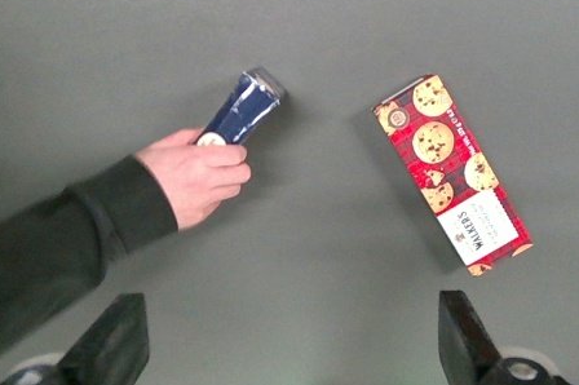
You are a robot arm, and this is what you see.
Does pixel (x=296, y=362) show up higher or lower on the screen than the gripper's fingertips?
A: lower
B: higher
A
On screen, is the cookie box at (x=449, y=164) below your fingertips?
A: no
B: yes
A
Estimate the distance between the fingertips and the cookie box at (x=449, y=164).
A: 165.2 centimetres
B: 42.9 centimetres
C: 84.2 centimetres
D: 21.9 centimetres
B
